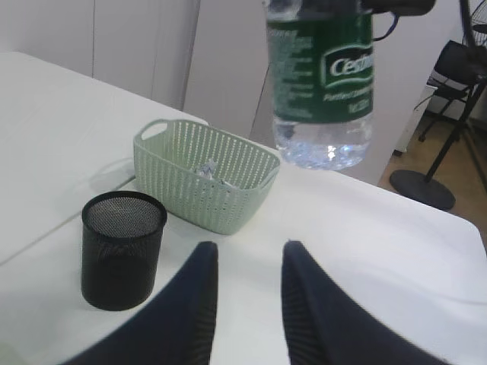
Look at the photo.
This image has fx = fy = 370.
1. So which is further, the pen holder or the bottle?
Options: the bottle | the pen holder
the pen holder
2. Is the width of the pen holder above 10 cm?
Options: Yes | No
No
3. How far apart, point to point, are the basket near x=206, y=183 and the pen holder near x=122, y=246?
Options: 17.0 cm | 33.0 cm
17.0 cm
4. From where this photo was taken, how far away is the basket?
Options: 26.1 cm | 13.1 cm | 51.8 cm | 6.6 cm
51.8 cm
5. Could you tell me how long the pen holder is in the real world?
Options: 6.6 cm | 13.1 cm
13.1 cm
